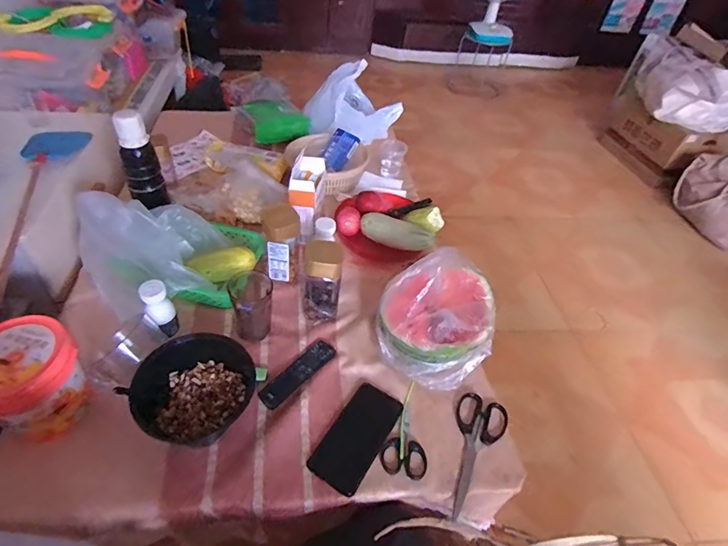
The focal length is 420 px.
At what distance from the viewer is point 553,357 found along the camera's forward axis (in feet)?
4.497

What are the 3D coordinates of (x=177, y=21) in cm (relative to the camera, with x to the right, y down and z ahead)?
(-72.6, -97.4, 158.3)

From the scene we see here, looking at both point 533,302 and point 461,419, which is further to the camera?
point 533,302

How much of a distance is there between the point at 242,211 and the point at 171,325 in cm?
35.3

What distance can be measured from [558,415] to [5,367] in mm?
1341

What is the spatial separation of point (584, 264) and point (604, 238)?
9.12 inches

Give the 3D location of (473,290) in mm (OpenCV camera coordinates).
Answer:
(172, 28, 692)

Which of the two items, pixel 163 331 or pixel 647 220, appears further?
pixel 647 220

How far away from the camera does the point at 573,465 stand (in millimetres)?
1187

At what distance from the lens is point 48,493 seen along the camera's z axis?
52.6 cm

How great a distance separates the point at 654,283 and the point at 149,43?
2.112 metres

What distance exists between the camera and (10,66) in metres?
1.033

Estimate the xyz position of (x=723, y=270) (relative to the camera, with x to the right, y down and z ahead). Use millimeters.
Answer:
(1381, -9, 1770)

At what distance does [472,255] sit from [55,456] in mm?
1389

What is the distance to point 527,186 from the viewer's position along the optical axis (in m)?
2.130

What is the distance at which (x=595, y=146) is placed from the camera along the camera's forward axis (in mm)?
2476

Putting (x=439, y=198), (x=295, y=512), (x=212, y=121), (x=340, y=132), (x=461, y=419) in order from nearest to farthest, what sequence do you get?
(x=295, y=512) < (x=461, y=419) < (x=340, y=132) < (x=212, y=121) < (x=439, y=198)

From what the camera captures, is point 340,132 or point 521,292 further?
point 521,292

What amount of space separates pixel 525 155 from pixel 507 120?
1.179ft

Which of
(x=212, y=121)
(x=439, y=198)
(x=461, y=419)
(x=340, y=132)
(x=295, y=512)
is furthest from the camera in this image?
(x=439, y=198)

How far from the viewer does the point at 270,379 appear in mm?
664

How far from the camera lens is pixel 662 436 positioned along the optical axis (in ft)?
4.207

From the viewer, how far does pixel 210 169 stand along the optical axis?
3.479 feet
